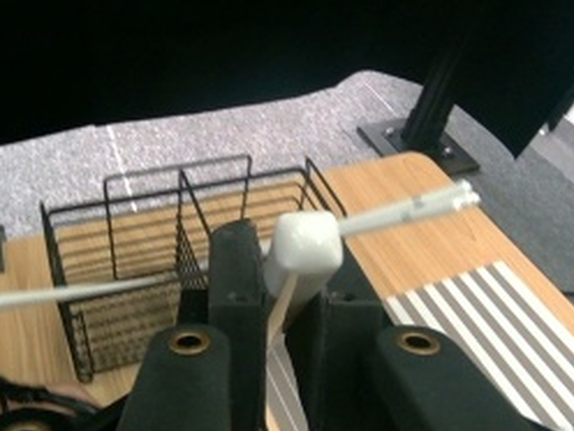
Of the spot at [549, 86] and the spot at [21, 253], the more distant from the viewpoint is the spot at [549, 86].
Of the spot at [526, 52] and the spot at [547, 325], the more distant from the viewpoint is the spot at [526, 52].
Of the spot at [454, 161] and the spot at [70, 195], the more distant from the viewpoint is the spot at [454, 161].
